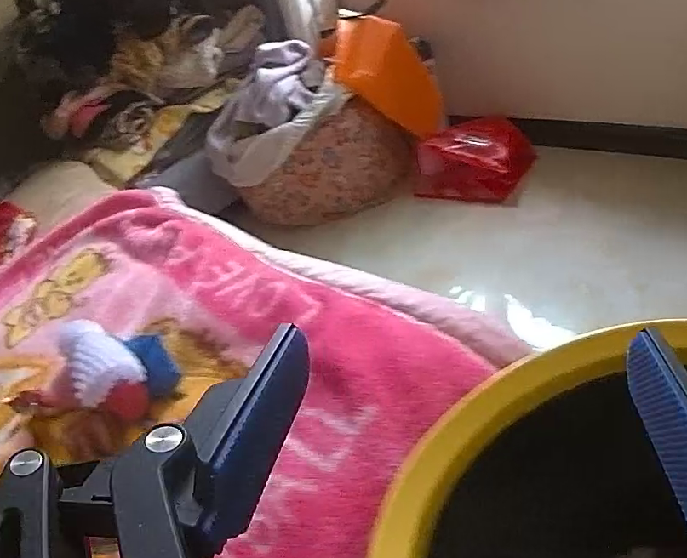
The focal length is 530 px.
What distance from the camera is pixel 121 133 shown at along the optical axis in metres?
1.613

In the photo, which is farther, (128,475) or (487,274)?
(487,274)

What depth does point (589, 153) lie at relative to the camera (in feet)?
4.588

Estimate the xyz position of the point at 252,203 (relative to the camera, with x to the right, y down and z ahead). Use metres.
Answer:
(-0.298, -0.233, 1.665)

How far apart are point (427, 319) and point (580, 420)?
14.1 centimetres

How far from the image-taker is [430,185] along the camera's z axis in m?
1.526

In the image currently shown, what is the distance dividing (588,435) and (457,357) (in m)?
0.103

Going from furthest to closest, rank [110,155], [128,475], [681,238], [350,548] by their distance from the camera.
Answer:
[110,155] > [681,238] > [350,548] > [128,475]

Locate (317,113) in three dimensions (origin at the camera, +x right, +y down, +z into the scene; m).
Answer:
(-0.082, -0.459, 1.425)

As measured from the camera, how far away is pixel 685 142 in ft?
3.821

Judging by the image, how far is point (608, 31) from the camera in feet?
3.702

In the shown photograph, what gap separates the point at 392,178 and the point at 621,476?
1.374m

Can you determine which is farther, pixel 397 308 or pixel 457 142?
pixel 457 142

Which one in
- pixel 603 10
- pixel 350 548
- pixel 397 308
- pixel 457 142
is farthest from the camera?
pixel 457 142

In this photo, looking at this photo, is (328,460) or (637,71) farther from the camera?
(637,71)

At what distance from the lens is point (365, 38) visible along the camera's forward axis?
140.2 centimetres

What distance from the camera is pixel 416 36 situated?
1589 millimetres

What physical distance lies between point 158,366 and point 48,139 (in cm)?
188.8

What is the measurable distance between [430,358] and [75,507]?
0.943ft

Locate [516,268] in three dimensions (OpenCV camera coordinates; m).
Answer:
(0.392, -0.021, 1.147)

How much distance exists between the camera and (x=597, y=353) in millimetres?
267

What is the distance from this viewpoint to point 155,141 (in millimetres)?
1672

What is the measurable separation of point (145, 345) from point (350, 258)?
1.038 m
